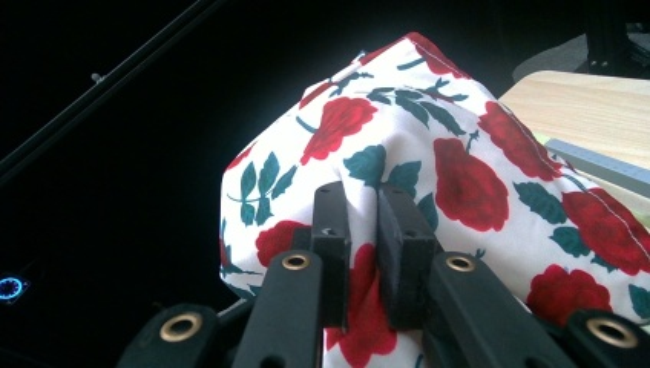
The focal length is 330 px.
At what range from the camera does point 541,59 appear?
141.4 cm

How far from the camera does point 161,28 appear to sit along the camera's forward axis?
732 millimetres

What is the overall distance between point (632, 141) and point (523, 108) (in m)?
0.136

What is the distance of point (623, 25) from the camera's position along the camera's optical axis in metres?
1.241

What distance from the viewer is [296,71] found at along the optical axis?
35.23 inches

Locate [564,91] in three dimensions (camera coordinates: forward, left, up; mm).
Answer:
(420, -307, 119)

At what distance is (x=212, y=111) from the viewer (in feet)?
2.790

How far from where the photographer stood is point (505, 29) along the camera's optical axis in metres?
1.214

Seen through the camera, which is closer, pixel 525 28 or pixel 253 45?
pixel 253 45

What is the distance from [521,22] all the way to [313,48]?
87.4cm

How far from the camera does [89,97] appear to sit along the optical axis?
72.6cm

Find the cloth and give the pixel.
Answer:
(428, 154)

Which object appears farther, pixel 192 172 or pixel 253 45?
pixel 192 172

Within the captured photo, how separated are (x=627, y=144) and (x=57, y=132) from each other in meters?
0.978

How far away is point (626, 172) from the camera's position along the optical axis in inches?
8.84

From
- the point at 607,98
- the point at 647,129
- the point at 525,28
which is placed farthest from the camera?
the point at 525,28

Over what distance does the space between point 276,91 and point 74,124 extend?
1.557 ft

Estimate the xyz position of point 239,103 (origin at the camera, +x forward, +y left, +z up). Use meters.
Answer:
(0.872, 0.220, 0.214)
